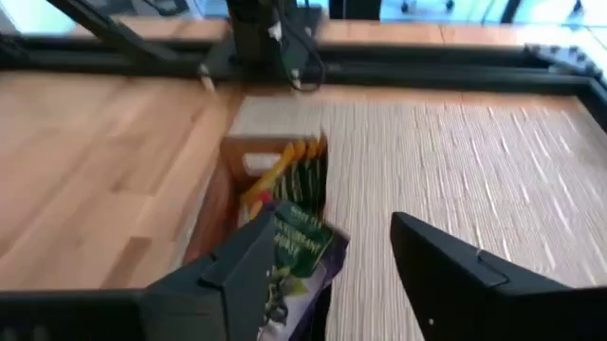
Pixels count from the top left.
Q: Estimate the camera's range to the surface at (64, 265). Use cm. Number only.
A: 22.3
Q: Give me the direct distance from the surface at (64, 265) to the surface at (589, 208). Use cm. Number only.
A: 39.9
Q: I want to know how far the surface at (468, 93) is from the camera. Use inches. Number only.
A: 13.8
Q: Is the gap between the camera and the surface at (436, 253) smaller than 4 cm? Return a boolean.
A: false
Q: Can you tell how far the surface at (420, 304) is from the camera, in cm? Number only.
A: 8.5
